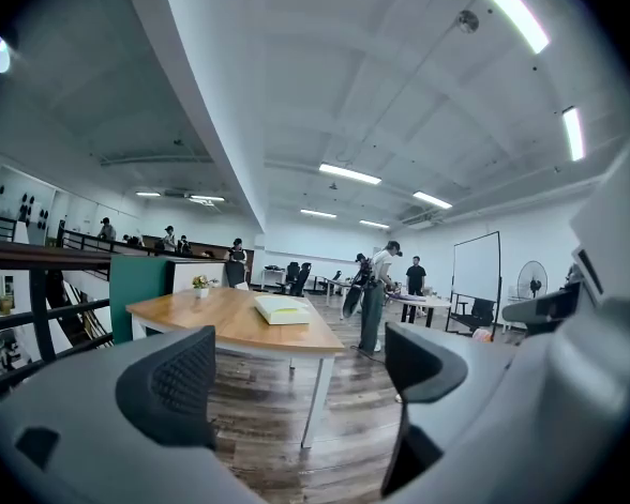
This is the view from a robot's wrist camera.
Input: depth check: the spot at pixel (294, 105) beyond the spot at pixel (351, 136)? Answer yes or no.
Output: No.
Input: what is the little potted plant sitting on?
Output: the wooden-topped table
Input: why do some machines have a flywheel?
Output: a flywheel stores rotational energy and helps keep the machine's speed steady.
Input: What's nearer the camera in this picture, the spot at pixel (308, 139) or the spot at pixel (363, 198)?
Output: spot at pixel (308, 139)
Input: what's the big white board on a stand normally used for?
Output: writing or drawing on
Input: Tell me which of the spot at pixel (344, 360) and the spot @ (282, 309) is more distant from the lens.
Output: spot at pixel (344, 360)
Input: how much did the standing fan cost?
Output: i can't tell the fan's price from a photo.
